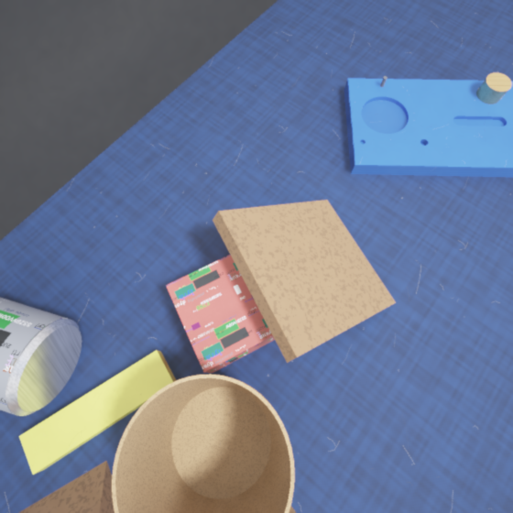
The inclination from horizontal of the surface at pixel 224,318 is 0 deg.
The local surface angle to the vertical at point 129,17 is 0 deg.
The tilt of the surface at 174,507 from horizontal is 84 deg.
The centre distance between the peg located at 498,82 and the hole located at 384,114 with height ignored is 12.2 cm.
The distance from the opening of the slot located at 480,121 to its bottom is 0.5 cm.
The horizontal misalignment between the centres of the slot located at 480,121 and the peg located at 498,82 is 4.0 cm.
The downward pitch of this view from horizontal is 70 deg.
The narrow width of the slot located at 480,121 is 1.3 cm.
